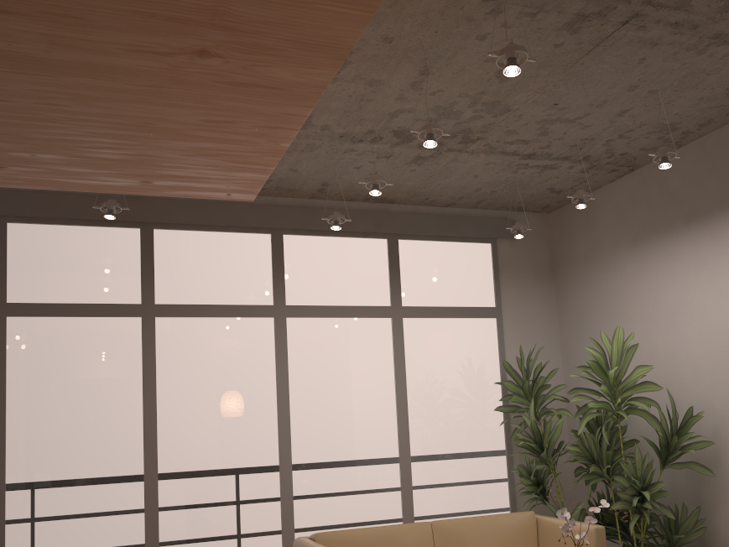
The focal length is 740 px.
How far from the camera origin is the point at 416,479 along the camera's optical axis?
6.07 m

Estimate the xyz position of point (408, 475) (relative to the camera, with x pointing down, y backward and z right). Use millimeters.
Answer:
(1679, -6046, 362)

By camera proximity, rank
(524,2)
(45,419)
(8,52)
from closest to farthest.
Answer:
(8,52) → (524,2) → (45,419)

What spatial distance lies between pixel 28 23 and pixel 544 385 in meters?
4.71

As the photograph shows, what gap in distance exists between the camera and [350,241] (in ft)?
20.7

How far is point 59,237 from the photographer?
554cm

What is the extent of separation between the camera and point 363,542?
180 inches

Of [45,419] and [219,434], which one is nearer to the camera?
[45,419]

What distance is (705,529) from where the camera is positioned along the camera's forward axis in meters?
5.00

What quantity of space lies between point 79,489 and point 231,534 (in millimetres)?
1156

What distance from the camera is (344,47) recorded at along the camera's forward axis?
7.53 feet

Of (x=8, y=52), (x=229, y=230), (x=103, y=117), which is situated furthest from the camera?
(x=229, y=230)

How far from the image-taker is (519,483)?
19.2 ft

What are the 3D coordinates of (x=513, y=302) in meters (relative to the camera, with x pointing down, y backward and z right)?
(0.27, -6.75, 1.36)

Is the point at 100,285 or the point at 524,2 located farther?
the point at 100,285

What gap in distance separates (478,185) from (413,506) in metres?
2.70

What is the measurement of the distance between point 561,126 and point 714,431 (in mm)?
2360

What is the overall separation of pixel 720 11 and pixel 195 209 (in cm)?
383

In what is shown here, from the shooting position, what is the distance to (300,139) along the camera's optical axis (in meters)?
5.02

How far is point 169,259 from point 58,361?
1.11 meters

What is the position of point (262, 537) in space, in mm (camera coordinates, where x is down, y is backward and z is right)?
(2029, -5558, -784)

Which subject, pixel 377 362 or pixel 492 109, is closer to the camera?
pixel 492 109

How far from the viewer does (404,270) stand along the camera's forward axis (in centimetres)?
644
